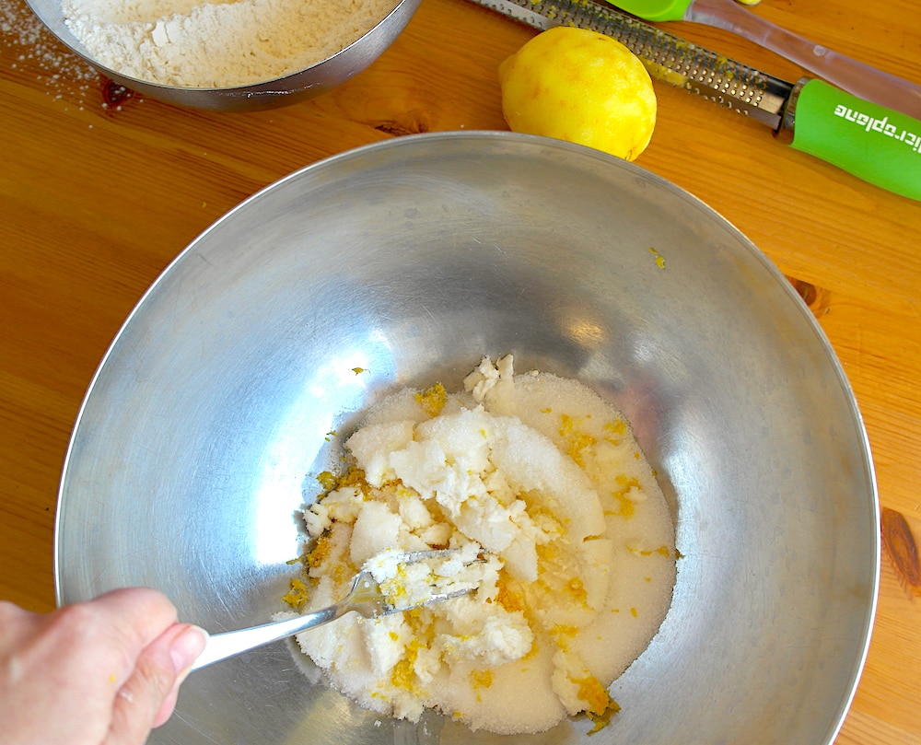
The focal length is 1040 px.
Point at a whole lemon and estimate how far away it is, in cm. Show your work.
Pixel: (580, 92)
Edge pixels: (501, 64), (654, 118)
Size in the image = sqrt((654 - 501)**2 + (118 - 64)**2) = 162 px
True size ~ 7.4 cm
Distance = focal length * true size / size in the image = 1040 * 7.4 / 162 = 47.5 cm
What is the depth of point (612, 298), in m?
0.486
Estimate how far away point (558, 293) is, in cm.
49.3
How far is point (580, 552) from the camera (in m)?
0.467
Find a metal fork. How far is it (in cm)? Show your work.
Pixel: (352, 601)
Edge pixels: (192, 668), (457, 549)
Size in the image = sqrt((457 - 192)**2 + (668 - 549)**2) = 290 px
True size ~ 11.7 cm
Distance = focal length * true size / size in the image = 1040 * 11.7 / 290 = 42.0 cm
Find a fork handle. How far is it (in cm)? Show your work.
Pixel: (263, 634)
Edge pixels: (192, 666), (346, 607)
Size in the image = sqrt((346 - 192)**2 + (666 - 607)**2) = 165 px
True size ~ 6.2 cm
Distance = focal length * true size / size in the image = 1040 * 6.2 / 165 = 39.1 cm
